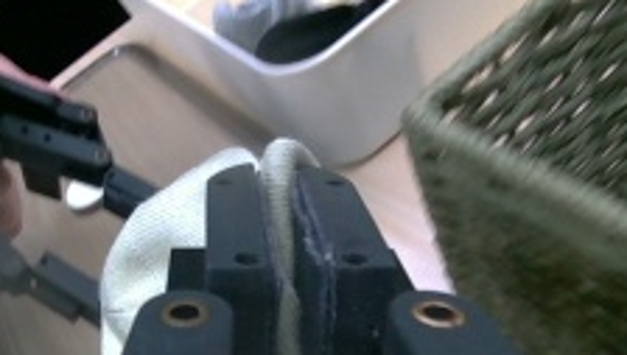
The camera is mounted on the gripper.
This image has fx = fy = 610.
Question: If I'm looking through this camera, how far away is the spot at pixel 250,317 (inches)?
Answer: Roughly 3.0 in.

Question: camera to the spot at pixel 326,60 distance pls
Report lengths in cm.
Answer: Roughly 26.5 cm.

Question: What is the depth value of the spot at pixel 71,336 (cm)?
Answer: Roughly 30.6 cm.

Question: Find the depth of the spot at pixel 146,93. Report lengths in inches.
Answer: Roughly 17.3 in.

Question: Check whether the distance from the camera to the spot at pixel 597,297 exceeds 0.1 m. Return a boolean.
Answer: True

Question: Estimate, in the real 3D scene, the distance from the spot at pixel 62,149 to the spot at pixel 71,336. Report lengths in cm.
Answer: Roughly 12.3 cm.

